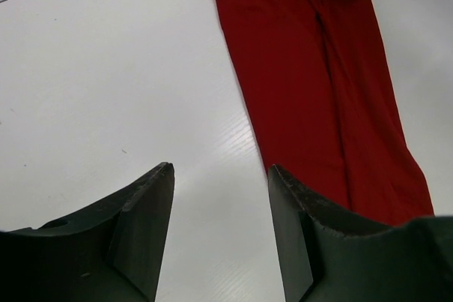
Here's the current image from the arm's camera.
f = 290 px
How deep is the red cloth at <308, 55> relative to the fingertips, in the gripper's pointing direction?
Something like 273 mm.
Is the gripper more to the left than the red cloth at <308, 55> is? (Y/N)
Y.
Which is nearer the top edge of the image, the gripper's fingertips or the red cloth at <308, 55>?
The red cloth at <308, 55> is nearer the top of the image than the gripper's fingertips.
